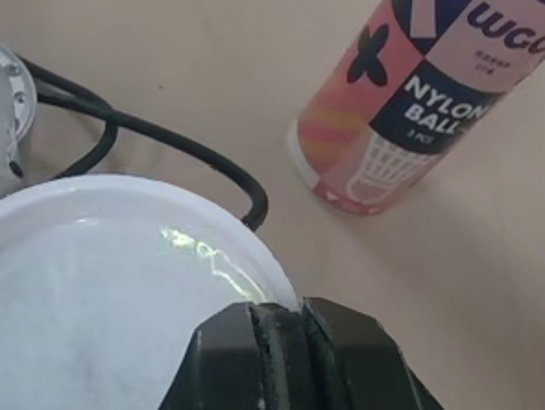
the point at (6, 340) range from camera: 10.6 cm
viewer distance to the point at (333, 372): 7.2 cm
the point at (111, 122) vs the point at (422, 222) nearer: the point at (111, 122)
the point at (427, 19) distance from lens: 28.7 cm
